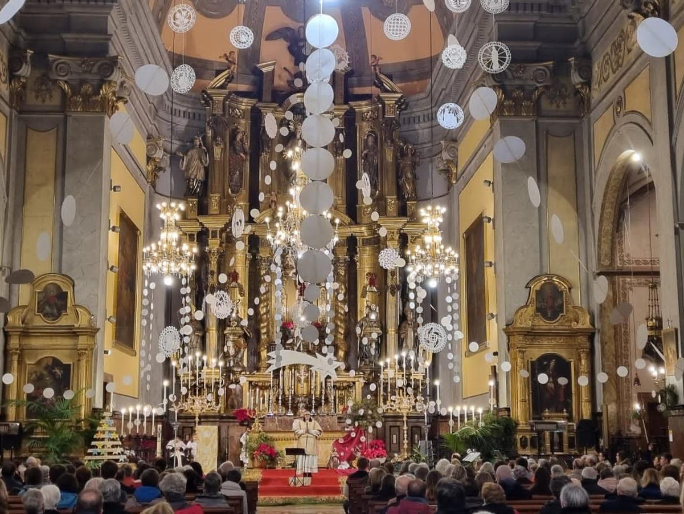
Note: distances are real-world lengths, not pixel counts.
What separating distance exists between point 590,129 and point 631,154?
5.88 feet

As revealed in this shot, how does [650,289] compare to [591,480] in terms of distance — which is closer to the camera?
[591,480]

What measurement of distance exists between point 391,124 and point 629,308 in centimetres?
1083

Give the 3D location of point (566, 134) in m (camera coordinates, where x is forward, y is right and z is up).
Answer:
(16.71, 3.66, 1.99)

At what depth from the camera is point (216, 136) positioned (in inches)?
856

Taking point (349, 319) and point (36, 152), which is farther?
point (349, 319)

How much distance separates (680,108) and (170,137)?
12.5m

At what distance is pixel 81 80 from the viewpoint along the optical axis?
16372mm

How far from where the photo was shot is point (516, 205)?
54.5 ft

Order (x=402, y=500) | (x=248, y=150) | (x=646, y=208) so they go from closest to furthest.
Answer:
(x=402, y=500) < (x=646, y=208) < (x=248, y=150)

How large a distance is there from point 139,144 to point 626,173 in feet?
31.5

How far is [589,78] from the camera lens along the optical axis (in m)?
16.5

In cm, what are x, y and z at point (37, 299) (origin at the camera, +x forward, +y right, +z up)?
(1576, -465, -65)

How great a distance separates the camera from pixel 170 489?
6.72 m

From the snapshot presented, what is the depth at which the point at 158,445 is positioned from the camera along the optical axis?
17424mm

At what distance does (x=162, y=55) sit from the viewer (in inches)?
803

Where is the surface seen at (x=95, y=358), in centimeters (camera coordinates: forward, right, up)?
(1598, -382, -157)

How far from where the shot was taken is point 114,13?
55.1ft

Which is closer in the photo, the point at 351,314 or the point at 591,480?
the point at 591,480

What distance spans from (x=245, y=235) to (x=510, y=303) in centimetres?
709

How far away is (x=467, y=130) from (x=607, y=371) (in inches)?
255

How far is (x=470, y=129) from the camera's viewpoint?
1999 centimetres

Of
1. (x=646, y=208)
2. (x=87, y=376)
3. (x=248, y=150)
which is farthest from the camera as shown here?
(x=248, y=150)
